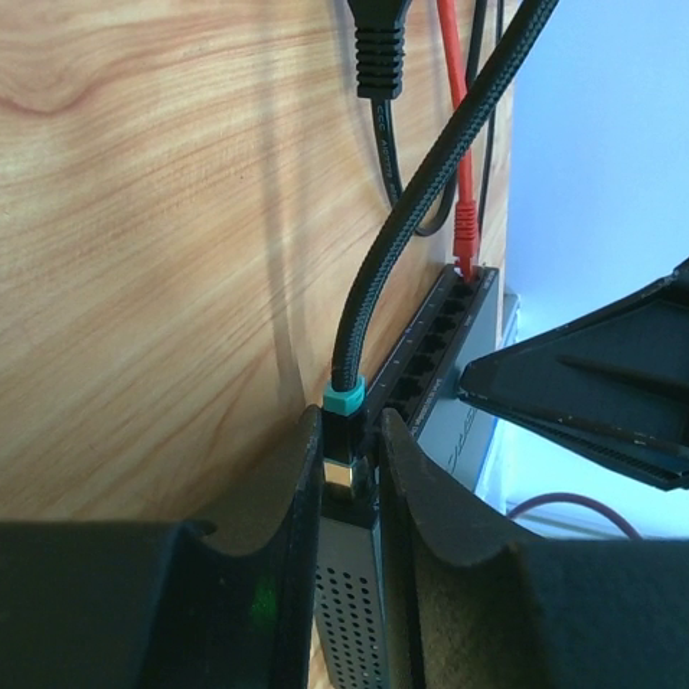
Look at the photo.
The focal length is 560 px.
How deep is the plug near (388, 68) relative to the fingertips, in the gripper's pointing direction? 0.063 meters
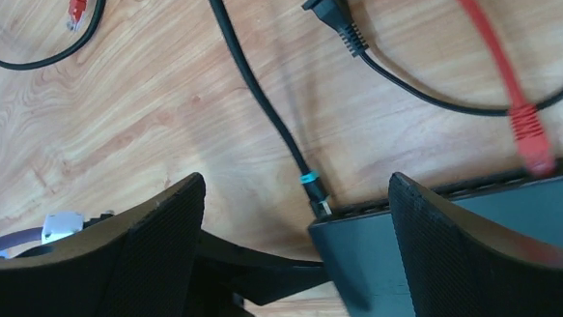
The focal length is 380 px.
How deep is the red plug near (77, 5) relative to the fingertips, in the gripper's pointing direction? 0.215 meters
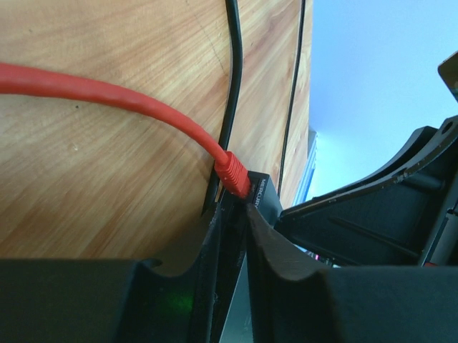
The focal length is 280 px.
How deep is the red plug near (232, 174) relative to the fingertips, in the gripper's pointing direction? 0.007 meters
